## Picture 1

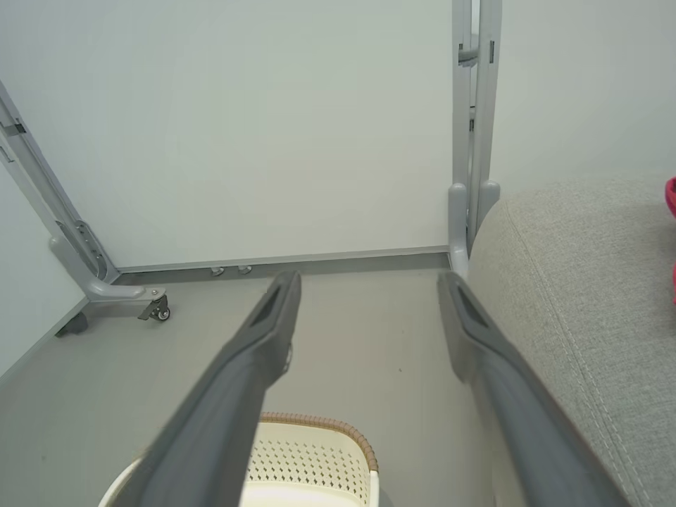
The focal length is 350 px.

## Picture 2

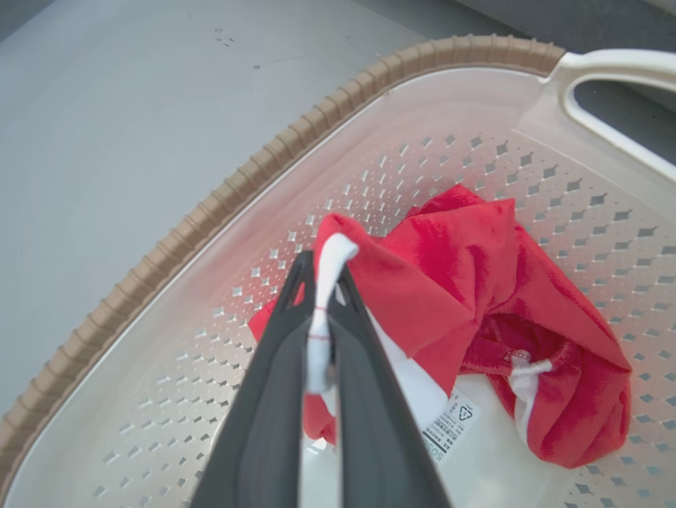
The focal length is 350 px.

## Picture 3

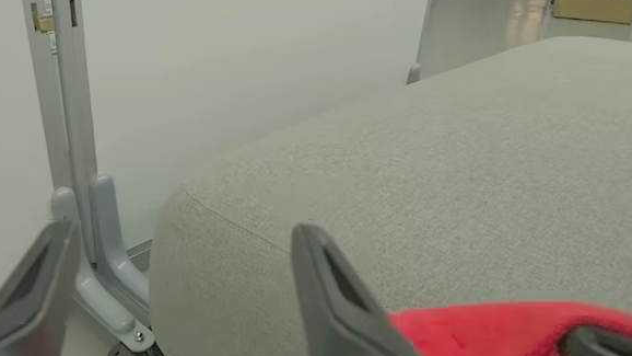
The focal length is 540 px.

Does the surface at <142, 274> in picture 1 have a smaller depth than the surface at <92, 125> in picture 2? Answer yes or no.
No.
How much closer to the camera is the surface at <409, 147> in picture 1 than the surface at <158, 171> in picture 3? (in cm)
16.6
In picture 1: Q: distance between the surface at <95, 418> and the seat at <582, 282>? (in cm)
85.3
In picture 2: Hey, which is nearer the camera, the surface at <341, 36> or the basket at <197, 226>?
basket at <197, 226>
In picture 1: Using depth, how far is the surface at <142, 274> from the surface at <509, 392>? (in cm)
115.1
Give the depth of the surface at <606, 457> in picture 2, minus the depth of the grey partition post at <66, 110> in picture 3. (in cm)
-48.8
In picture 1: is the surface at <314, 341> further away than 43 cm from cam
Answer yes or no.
Yes.
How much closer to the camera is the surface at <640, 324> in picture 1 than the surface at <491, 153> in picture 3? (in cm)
39.6
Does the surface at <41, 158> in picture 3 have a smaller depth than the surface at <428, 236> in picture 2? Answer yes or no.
No.
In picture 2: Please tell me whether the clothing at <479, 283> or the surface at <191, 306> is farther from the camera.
clothing at <479, 283>
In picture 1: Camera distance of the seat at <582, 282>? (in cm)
28.9
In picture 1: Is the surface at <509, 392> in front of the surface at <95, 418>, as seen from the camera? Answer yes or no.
Yes.
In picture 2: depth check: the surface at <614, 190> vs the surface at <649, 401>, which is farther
surface at <649, 401>
